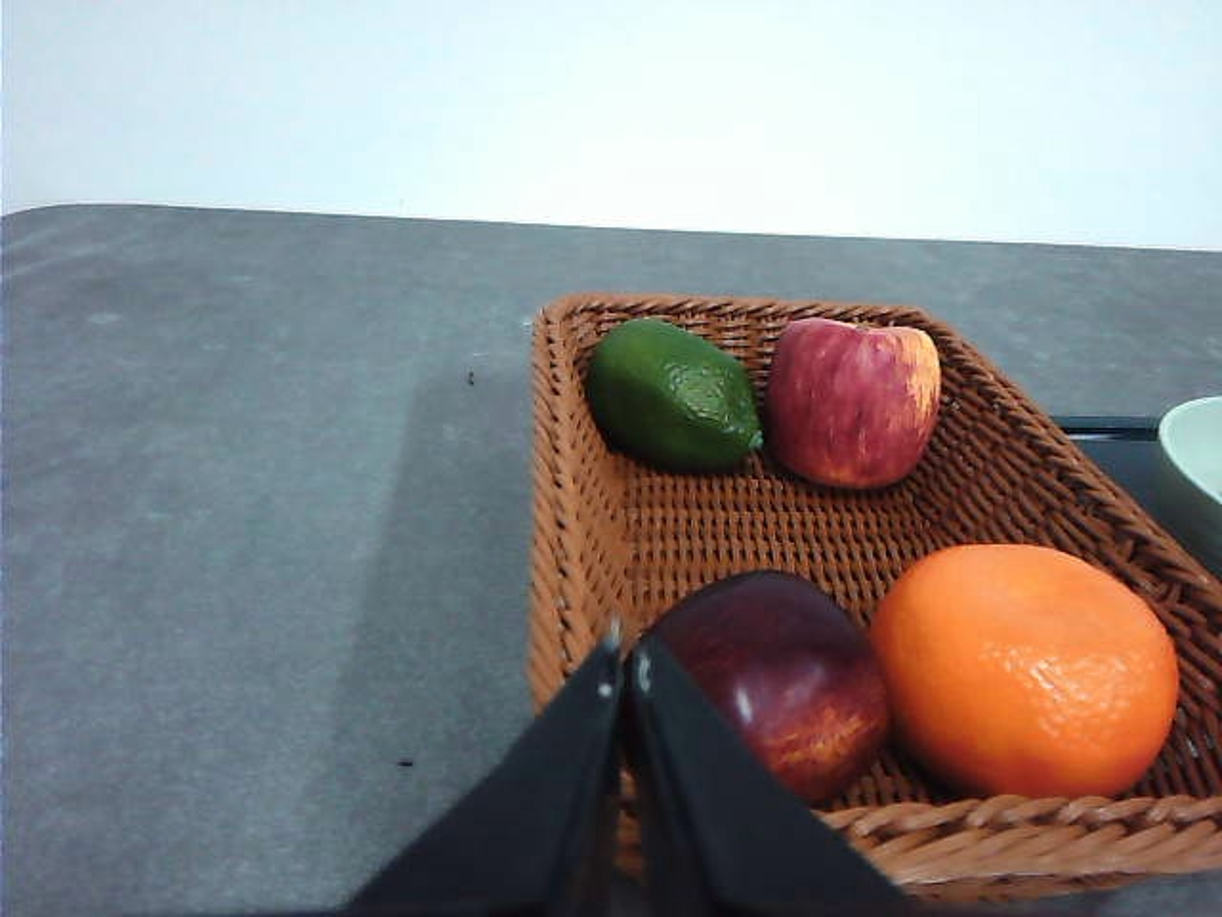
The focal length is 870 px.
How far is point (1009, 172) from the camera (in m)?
0.733
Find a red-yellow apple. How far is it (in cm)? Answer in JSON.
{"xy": [854, 390], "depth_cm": 33.7}
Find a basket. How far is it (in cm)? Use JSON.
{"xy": [631, 535], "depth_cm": 34.0}
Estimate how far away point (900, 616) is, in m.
0.238
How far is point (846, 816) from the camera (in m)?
0.172
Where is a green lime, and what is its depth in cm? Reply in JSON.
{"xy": [673, 400], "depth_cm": 35.3}
